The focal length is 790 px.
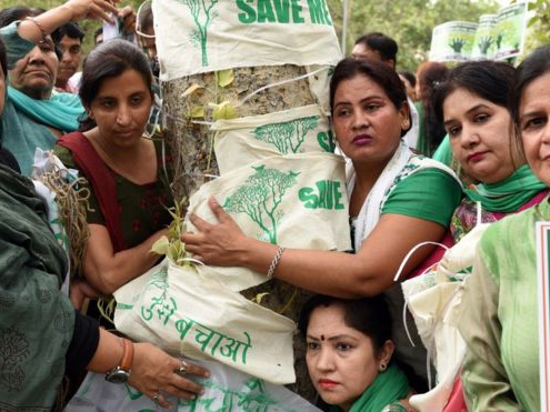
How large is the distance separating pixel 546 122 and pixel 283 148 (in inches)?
40.0

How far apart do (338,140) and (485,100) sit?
0.54m

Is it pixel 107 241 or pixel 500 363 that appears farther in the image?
pixel 107 241

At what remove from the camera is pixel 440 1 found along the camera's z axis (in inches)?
929

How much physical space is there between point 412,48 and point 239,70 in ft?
68.8

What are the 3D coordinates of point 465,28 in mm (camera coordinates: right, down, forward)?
(1887, -1766, 7861)

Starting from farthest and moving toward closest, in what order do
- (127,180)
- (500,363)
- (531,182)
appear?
(127,180), (531,182), (500,363)

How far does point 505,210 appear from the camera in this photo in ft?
8.29

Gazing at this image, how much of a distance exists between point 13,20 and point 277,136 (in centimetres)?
161

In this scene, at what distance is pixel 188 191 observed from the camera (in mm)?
2870

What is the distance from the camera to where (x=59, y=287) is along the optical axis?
2.47 m

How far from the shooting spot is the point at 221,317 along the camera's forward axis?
2549 millimetres

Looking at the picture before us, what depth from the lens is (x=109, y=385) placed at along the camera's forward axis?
2.73 metres

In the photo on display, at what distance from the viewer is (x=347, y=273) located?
8.59 feet

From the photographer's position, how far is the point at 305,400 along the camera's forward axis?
2.75 m

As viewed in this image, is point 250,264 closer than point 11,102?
Yes

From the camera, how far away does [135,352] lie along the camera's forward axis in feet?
8.41

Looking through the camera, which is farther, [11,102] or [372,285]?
[11,102]

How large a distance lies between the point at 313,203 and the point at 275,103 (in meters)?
0.38

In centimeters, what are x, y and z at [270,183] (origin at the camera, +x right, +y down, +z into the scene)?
(-2, -8, 270)

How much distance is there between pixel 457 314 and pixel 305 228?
63 centimetres

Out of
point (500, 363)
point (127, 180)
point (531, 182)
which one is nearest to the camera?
point (500, 363)

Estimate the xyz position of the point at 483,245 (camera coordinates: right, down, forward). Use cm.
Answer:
(54, 10, 205)
